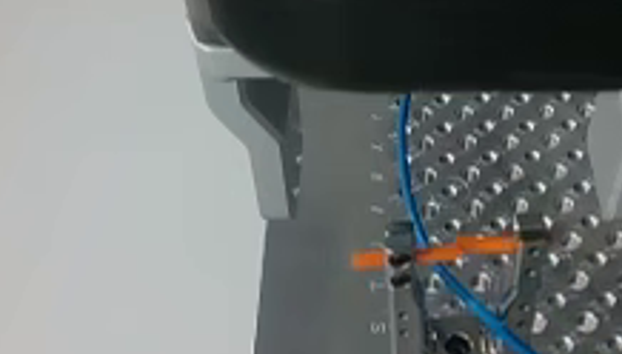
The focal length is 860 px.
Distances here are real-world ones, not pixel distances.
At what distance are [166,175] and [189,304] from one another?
0.670ft

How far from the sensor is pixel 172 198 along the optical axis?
115.2 centimetres

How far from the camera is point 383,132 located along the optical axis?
420mm

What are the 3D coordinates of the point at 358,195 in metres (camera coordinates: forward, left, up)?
(0.395, -0.022, -0.008)

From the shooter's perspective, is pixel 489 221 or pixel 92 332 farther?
pixel 92 332

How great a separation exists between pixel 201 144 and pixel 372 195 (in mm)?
842

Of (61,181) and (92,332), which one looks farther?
(61,181)

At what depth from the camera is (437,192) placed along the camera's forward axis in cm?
39.2

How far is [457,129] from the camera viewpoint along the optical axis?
1.365 ft

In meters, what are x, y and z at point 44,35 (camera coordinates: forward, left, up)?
(1.392, 0.414, 0.221)

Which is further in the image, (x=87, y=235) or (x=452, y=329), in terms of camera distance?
(x=87, y=235)

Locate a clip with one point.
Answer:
[406, 306]

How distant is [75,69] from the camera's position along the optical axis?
1335 mm

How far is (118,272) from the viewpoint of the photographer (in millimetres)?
1085

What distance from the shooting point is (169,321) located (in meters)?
1.034

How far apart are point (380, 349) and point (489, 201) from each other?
8.9cm

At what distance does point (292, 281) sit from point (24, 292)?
0.795 meters

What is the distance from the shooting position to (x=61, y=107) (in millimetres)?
1286
